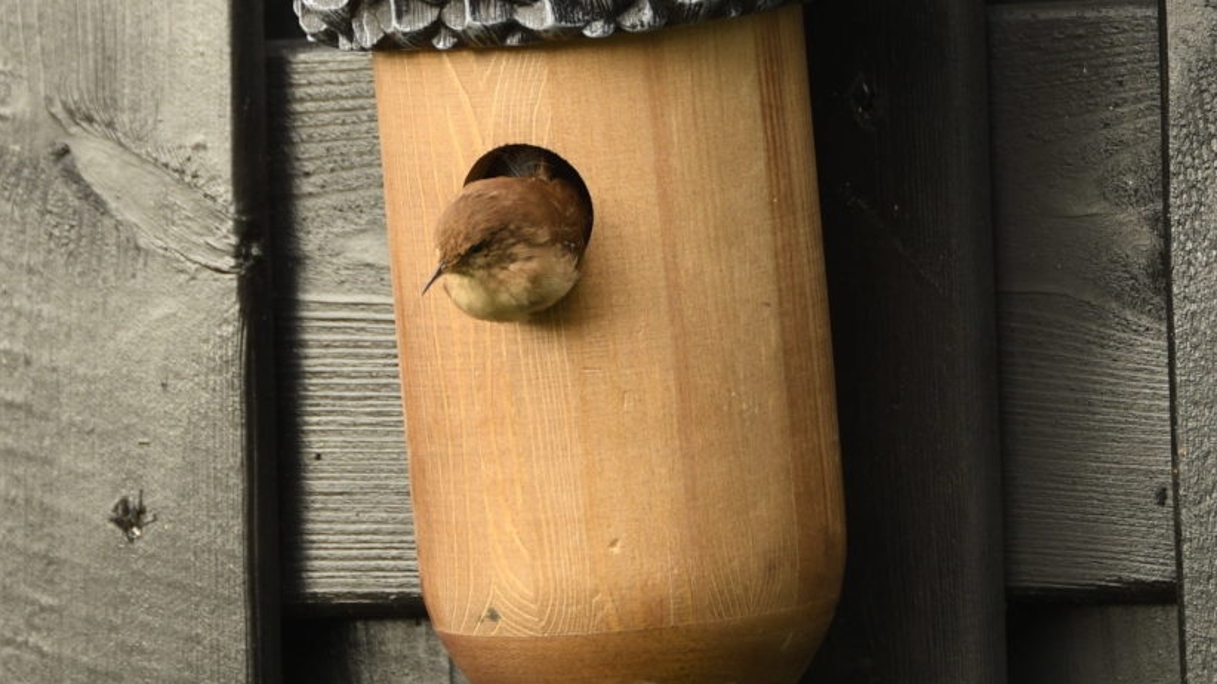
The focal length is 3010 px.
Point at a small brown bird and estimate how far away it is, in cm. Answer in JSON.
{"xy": [513, 243], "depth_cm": 70.7}
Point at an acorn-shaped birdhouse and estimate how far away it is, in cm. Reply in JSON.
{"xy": [598, 196], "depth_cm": 72.7}
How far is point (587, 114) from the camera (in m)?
0.725
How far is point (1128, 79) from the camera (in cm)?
79.4
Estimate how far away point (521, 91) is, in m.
0.726
